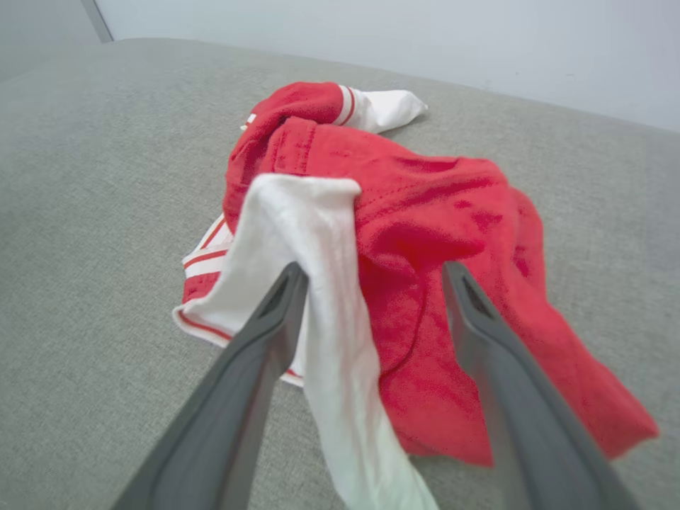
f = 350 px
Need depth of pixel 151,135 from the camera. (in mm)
330 millimeters

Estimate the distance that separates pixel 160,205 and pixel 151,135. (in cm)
10.5 centimeters

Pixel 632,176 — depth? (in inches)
9.8 inches

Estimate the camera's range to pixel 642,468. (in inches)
5.3 inches

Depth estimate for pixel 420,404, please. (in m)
0.128 meters

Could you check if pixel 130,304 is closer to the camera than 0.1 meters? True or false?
false

